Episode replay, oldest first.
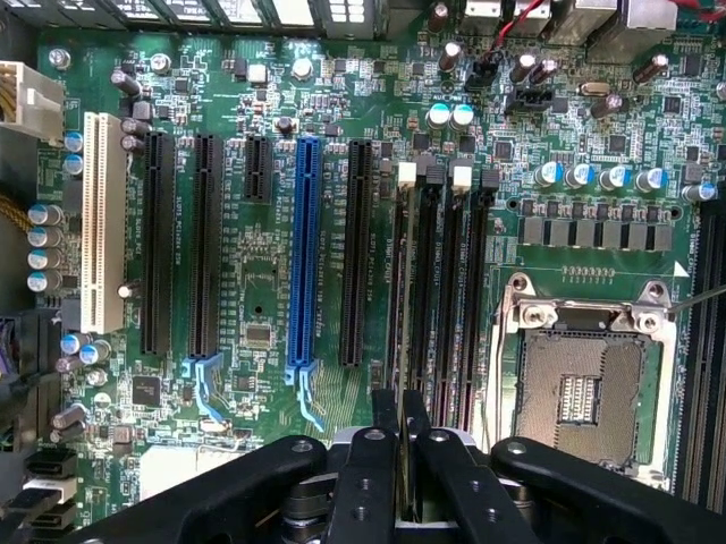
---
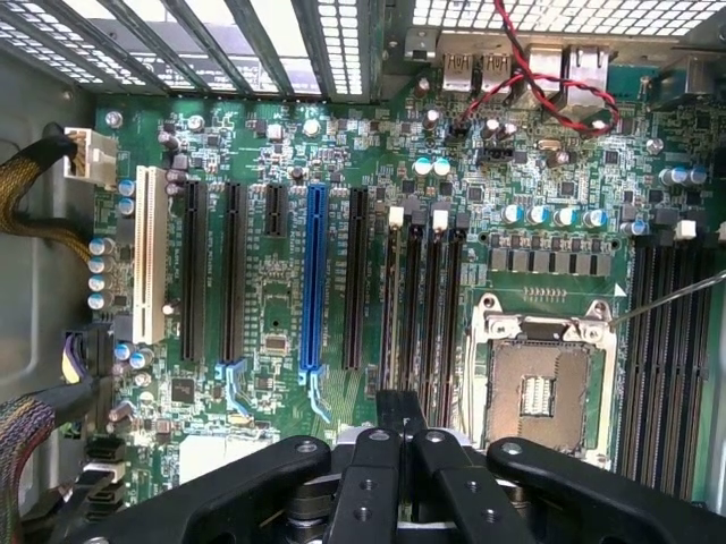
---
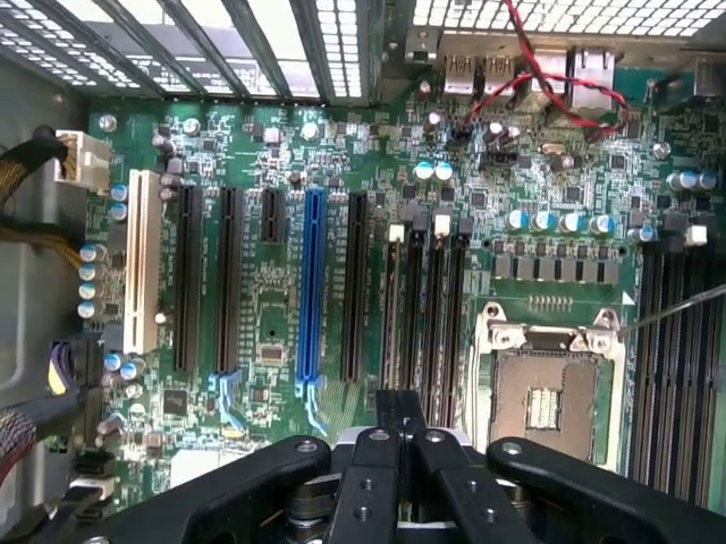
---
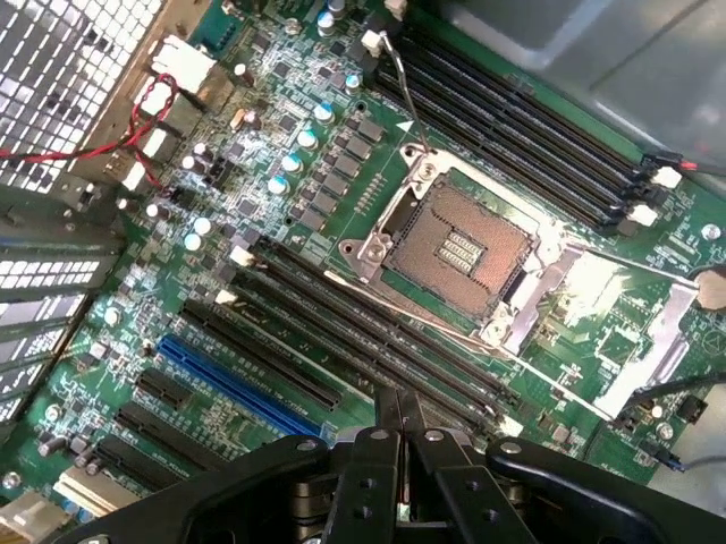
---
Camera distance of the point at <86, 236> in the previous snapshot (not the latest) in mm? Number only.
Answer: 221
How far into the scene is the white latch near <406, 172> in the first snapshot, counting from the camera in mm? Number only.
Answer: 164
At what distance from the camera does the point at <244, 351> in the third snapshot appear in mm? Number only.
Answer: 222
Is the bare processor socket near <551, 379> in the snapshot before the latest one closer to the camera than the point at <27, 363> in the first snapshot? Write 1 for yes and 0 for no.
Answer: 0
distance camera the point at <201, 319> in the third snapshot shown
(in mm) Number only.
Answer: 220
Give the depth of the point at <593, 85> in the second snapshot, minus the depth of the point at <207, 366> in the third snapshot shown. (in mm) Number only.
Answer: -32
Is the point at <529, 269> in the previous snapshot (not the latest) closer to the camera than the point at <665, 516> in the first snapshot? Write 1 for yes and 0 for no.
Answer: 0
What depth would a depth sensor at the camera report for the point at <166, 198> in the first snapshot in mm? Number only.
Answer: 182
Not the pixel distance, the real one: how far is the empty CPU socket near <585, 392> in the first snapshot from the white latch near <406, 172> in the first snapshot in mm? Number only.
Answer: 117
